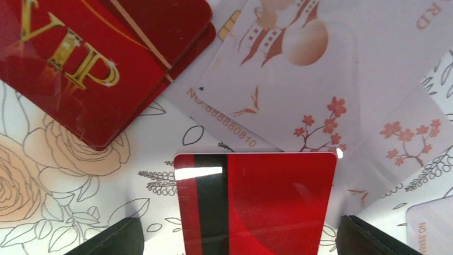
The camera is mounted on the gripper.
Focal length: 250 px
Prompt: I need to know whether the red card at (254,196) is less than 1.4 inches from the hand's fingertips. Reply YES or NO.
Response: YES

